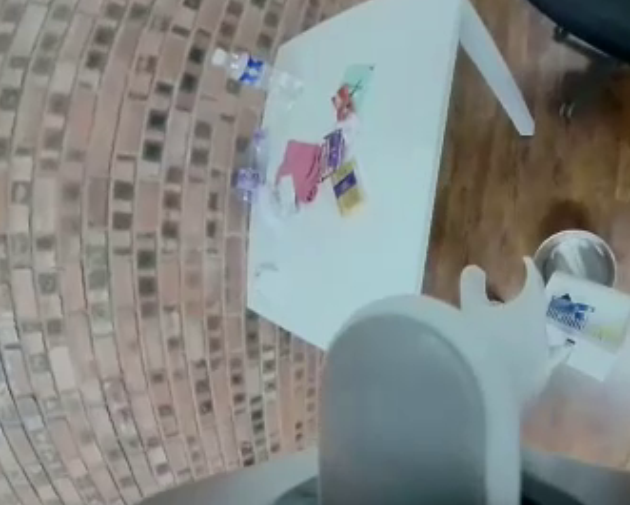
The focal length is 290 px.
Prompt: How far off is pixel (511, 103) from whoever took this picture?
A) 72 centimetres B) 124 centimetres C) 213 centimetres
Response: A) 72 centimetres

Prompt: Depth to pixel (604, 138), please.
A) 65 centimetres B) 110 centimetres
Response: A) 65 centimetres

Prompt: Which of these is closer to the viewer: pixel (431, 103) or pixel (356, 88)?
A) pixel (431, 103) B) pixel (356, 88)
Response: A) pixel (431, 103)

Prompt: From where this photo was taken, how far away is pixel (467, 31)?
A) 50 centimetres B) 89 centimetres C) 159 centimetres
Response: A) 50 centimetres

Prompt: camera to pixel (339, 77) distance pls
A) 90 centimetres B) 61 centimetres
Response: B) 61 centimetres

Prompt: How far back from the lens is pixel (459, 147)?
A) 112 centimetres B) 75 centimetres
Response: A) 112 centimetres

Prompt: So how far is pixel (356, 88) from pixel (467, 31)?
A) 49 centimetres B) 28 centimetres C) 86 centimetres D) 149 centimetres
Response: B) 28 centimetres

